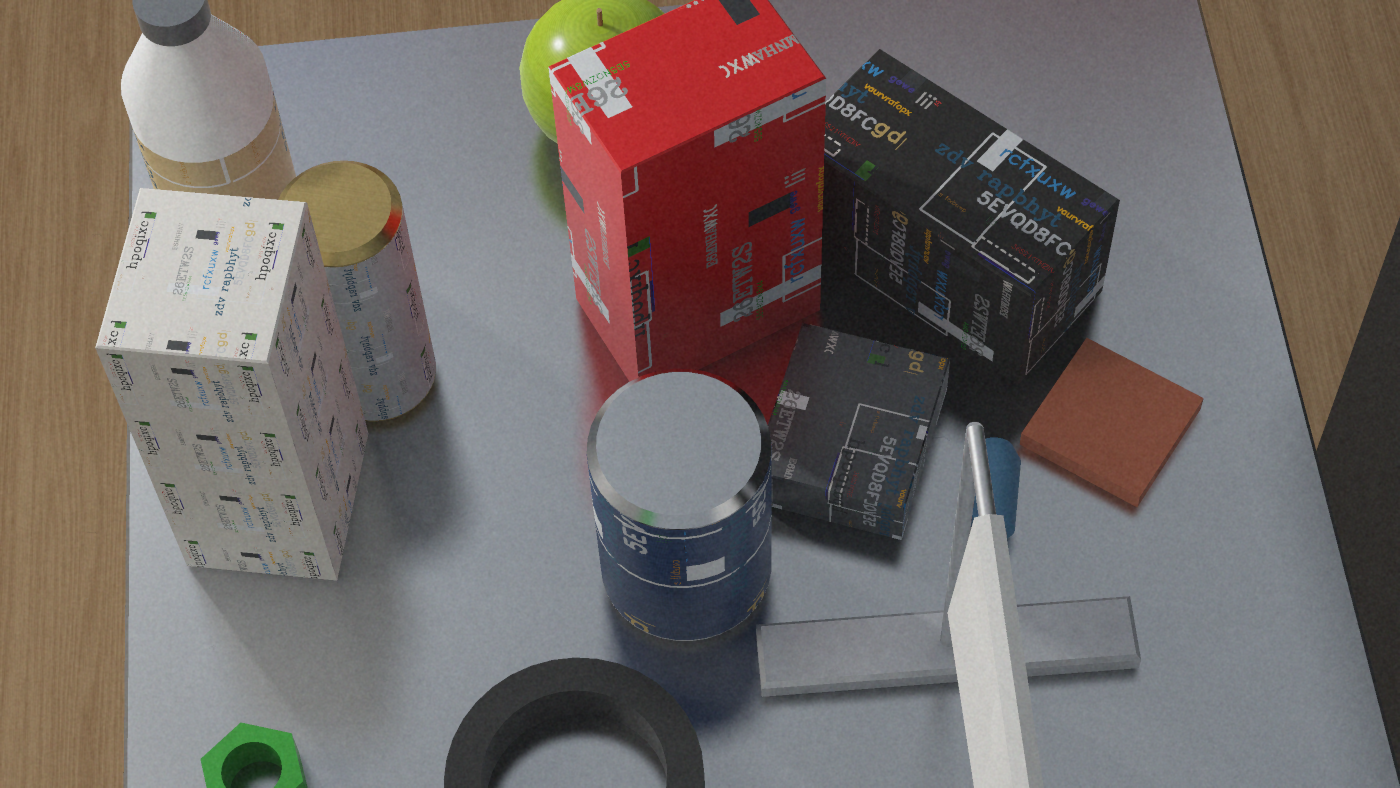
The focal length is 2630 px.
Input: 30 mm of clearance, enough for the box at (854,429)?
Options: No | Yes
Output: No
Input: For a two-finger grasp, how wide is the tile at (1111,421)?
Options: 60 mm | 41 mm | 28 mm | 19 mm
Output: 60 mm
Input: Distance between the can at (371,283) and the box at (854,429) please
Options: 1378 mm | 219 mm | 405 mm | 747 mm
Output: 219 mm
